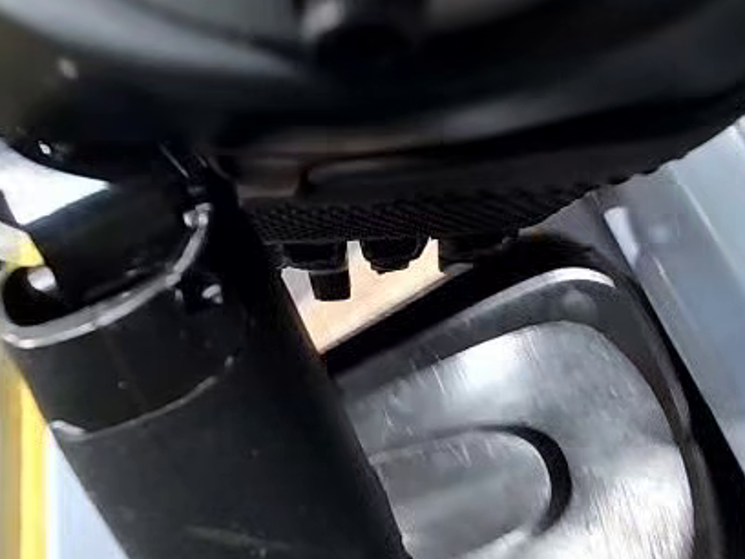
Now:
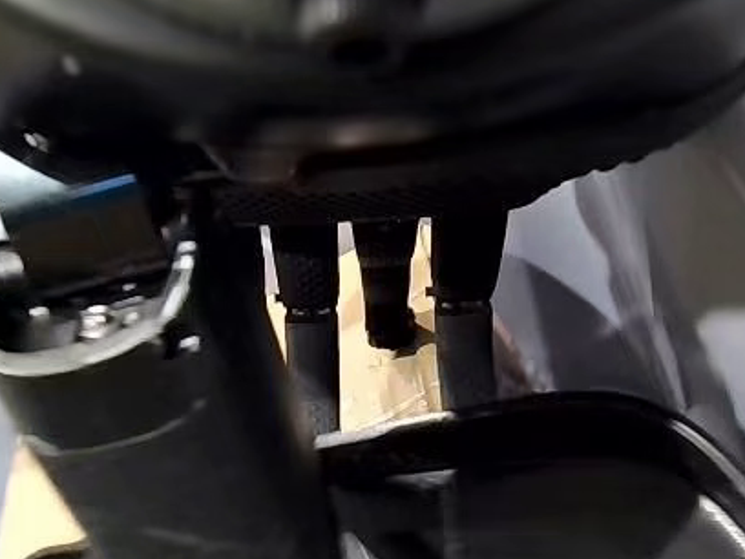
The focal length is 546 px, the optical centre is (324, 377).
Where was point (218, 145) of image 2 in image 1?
on the gripper
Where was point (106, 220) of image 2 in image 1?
on the gripper
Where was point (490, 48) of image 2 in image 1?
on the gripper
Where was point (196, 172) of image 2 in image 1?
on the gripper
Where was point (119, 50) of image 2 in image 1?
on the gripper
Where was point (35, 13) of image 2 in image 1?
on the gripper
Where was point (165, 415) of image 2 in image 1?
on the gripper
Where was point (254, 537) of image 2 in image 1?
on the gripper
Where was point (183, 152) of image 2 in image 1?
on the gripper
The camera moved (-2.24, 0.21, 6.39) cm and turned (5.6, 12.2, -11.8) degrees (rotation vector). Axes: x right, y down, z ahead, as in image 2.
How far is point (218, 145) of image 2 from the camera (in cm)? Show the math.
Same point in image 1: it moves with the camera, so can't triangulate
Depth ≈ 5.1 cm
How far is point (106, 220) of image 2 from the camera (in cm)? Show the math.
Same point in image 1: it moves with the camera, so can't triangulate
Depth ≈ 5.2 cm
